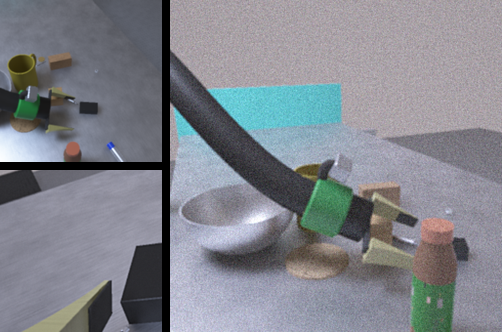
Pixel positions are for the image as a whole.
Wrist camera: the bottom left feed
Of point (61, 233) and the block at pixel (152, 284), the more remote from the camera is point (61, 233).
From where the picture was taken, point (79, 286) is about 232mm away.
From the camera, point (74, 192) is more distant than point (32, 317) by 195mm.
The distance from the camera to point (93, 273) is 237mm.
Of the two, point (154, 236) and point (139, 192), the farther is point (139, 192).
